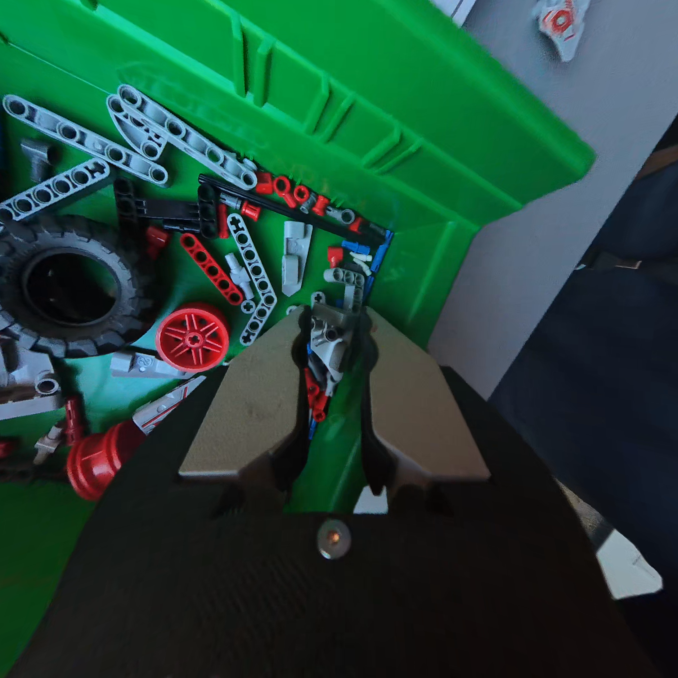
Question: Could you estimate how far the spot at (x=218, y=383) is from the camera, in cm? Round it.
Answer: 9cm

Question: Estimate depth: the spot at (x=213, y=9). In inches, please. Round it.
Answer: 3in

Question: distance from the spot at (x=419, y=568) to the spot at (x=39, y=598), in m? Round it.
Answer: 0.15m

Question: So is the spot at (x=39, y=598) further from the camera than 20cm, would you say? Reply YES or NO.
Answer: NO

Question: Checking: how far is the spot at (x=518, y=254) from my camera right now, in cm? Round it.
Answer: 20cm

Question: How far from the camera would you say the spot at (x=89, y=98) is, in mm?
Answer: 117mm

